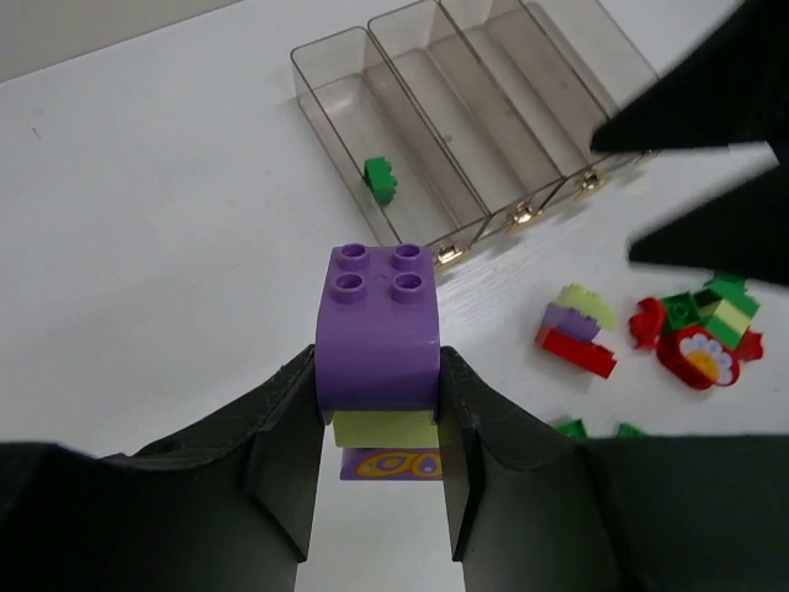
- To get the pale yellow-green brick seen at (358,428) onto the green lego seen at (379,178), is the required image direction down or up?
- up
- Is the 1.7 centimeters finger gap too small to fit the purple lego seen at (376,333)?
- yes
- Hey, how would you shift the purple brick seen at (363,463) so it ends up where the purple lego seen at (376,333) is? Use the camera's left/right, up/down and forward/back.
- right 0.7 centimeters; up 4.8 centimeters; back 4.4 centimeters
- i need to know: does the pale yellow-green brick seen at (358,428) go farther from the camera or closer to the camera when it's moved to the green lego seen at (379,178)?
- farther
